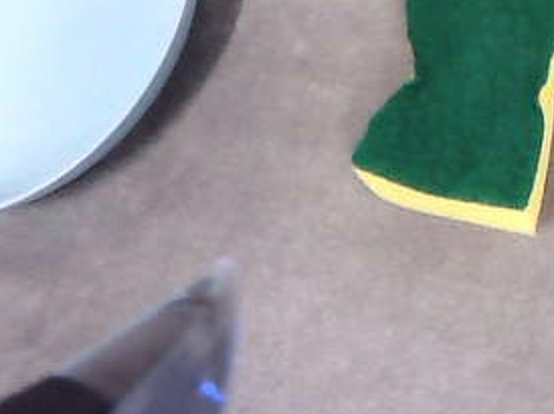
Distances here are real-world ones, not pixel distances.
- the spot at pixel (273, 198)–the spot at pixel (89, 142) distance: 8.6 centimetres
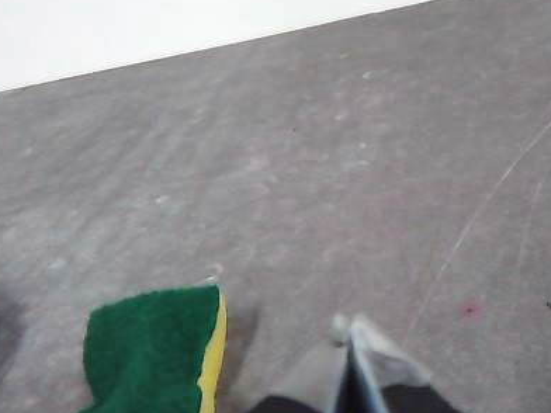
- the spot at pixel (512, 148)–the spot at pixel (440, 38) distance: 24.9 centimetres
